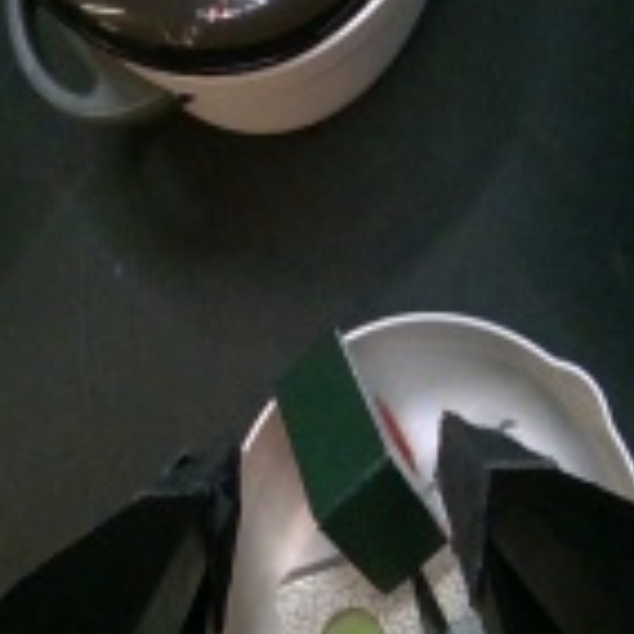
> Which is nearer in depth, the point at 279,46 or the small white bowl seen at 542,408?
The point at 279,46 is in front.
> Find the distance between the point at 511,471 and the camera. Roughly is fine.
The point at 511,471 sits about 12 centimetres away.
> What's the distance from my viewpoint to the point at 283,270? Roughly is fine.
Estimated at 21 centimetres.
> The small white bowl seen at 542,408 from the point at 252,350, distance? Roughly is fine.
The distance is about 8 centimetres.
